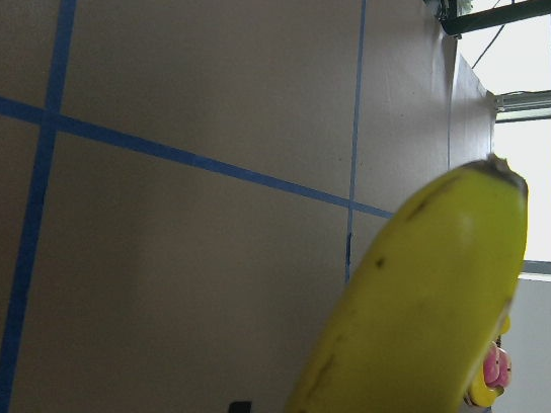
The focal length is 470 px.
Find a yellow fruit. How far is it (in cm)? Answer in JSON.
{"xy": [420, 311], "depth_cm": 13.6}
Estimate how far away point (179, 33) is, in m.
0.37
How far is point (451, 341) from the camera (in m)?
0.14
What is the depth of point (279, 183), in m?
0.47
